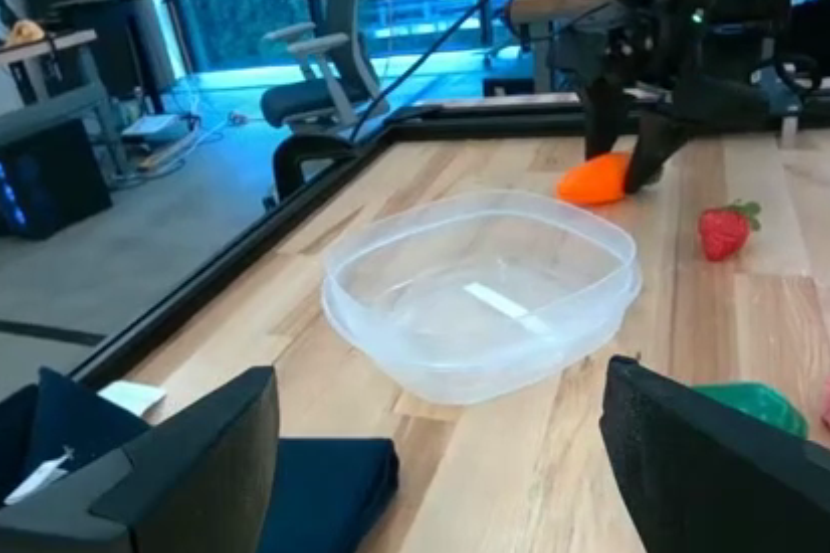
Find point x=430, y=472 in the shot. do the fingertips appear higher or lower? higher
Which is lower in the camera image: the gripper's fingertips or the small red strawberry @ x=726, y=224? the gripper's fingertips
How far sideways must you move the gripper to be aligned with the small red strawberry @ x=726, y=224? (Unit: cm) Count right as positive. 22.1
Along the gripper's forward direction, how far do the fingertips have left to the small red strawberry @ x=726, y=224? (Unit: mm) 318
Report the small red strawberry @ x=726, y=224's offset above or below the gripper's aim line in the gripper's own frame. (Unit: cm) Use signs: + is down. 5.6
